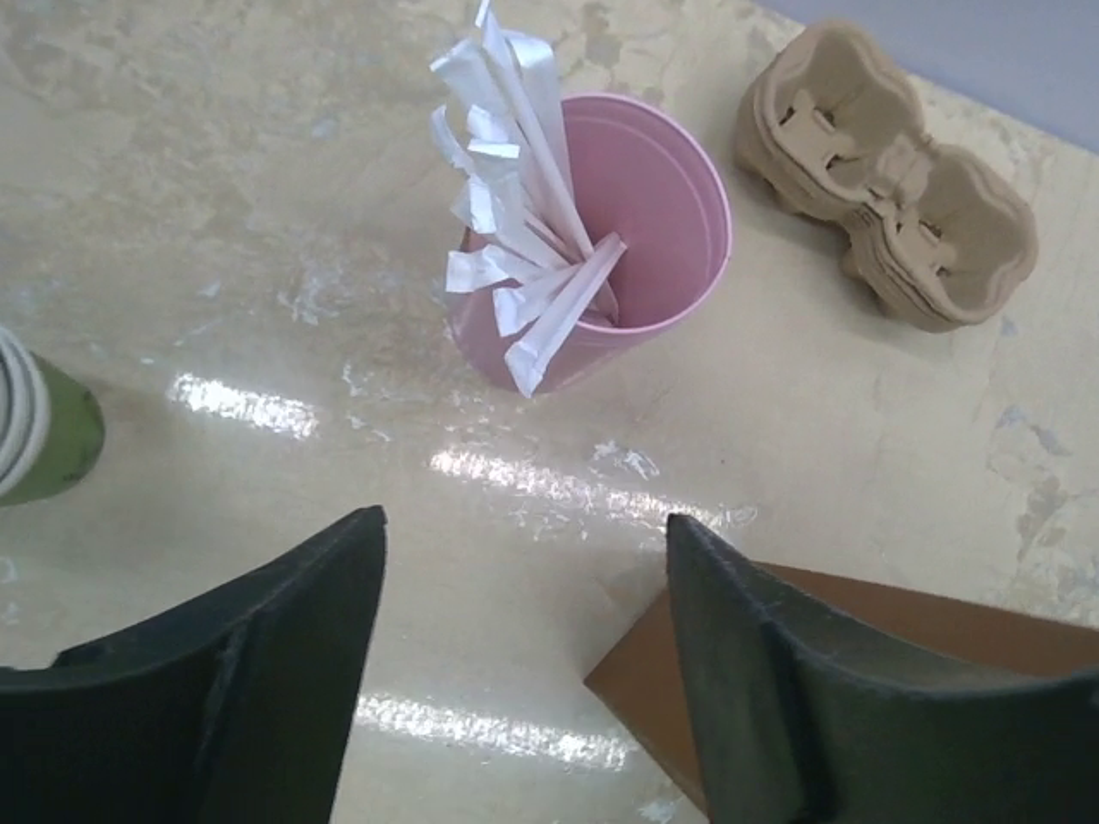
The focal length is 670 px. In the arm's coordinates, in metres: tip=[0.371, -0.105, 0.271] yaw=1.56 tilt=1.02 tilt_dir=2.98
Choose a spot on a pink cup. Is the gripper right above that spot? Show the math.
Pink cup: pixel (661, 224)
Spot straight below the gripper: (436, 526)
Gap right in the picture ≈ 0.101 m
Gap up in the picture ≈ 0.151 m
Picture right, in the arm's axes = (cos(yaw), sin(yaw)) = (cos(1.56), sin(1.56)) = (0.011, 1.000)
Picture up, in the arm's axes = (-sin(yaw), cos(yaw)) = (-1.000, 0.011)
Move = gap right × picture right + gap up × picture up = 0.101 × (0.011, 1.000) + 0.151 × (-1.000, 0.011) = (-0.150, 0.103) m
New position = tip + move = (0.371, -0.105) + (-0.150, 0.103) = (0.221, -0.002) m
Length of the move = √((-0.150)² + 0.103²) = 0.182 m
Lined up (within 0.02 m)? 0.182 ≥ 0.02, so no
